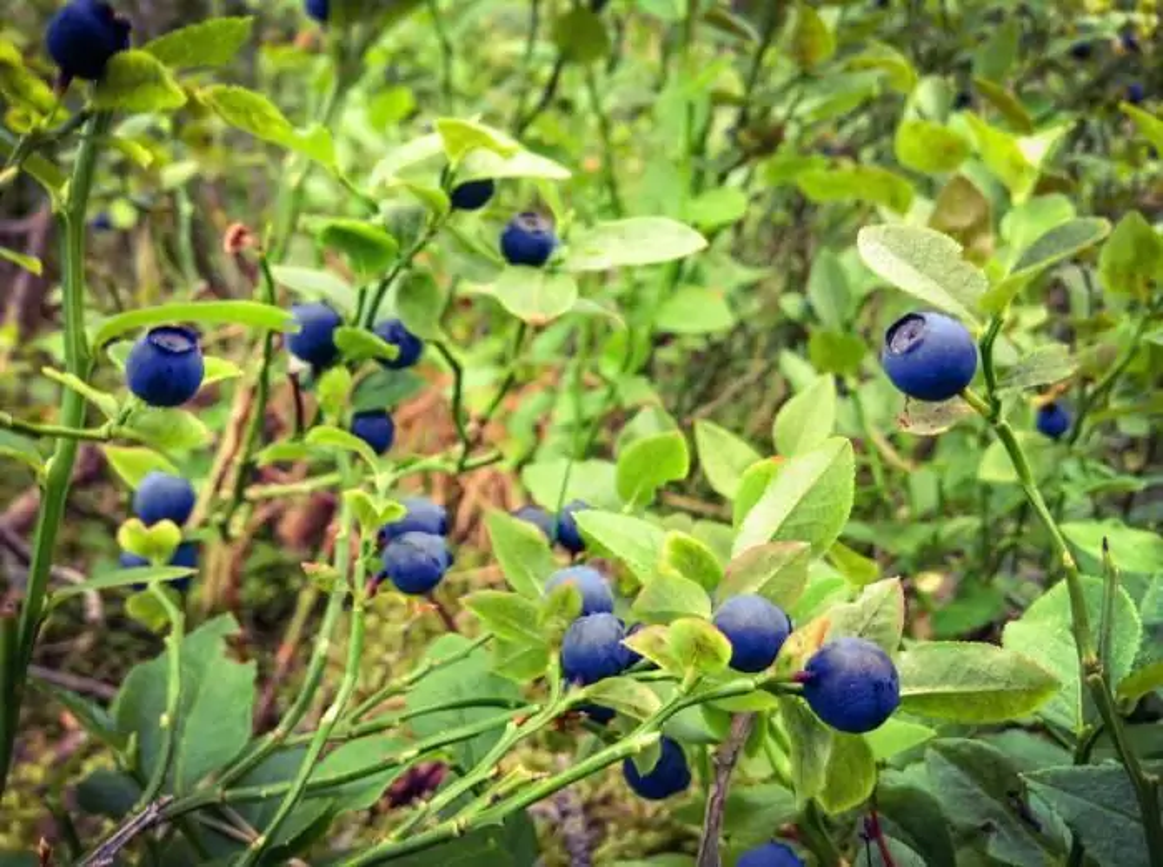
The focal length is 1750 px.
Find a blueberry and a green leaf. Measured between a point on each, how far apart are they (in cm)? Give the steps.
Blueberry: at (851, 685), depth ≈ 13.6 cm
Green leaf: at (196, 316), depth ≈ 15.9 cm
Offset across the image ≈ 6.4 cm
Depth offset = 15.9 - 13.6 = 2.3 cm
Straight-line distance = √(offset across the image² + depth offset²) = √(6.4² + 2.3²) = 6.8 cm
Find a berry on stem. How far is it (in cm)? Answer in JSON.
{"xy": [929, 356], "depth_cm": 14.6}
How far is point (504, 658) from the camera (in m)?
0.16
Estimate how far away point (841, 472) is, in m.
0.15
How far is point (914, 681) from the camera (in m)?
0.14
